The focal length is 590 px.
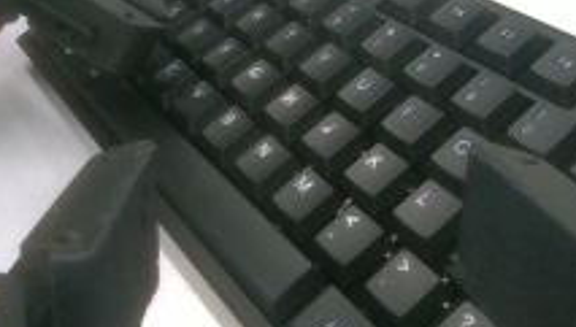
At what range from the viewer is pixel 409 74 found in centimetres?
18.1

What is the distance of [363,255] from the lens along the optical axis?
0.151 m

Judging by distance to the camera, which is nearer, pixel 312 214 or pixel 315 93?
pixel 312 214

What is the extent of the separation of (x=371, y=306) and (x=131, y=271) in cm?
7.9

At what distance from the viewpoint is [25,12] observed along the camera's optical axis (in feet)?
0.598

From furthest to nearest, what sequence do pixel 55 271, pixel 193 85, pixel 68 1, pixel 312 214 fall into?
pixel 193 85 → pixel 68 1 → pixel 312 214 → pixel 55 271

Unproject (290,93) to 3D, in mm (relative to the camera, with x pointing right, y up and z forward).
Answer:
(1, 23, 189)

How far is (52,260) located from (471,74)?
146 mm

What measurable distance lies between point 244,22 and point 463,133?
94mm

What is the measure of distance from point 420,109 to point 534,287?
97mm

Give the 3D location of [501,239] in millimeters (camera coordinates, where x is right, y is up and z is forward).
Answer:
(31, -11, 89)

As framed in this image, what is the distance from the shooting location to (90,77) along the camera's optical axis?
22.5 cm

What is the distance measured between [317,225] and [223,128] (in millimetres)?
48

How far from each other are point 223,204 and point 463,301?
0.071 metres

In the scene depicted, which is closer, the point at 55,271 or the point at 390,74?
the point at 55,271

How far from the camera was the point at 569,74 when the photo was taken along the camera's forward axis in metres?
0.166

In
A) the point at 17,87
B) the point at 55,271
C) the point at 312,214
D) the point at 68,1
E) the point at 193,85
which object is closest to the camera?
the point at 55,271

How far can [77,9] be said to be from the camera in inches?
7.25

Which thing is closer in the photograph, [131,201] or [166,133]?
[131,201]

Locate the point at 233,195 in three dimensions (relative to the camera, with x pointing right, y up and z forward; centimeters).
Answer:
(-1.6, -0.9, 17.3)

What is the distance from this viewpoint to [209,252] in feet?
0.553

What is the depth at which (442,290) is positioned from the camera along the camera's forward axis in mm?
142

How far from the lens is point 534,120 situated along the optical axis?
160mm
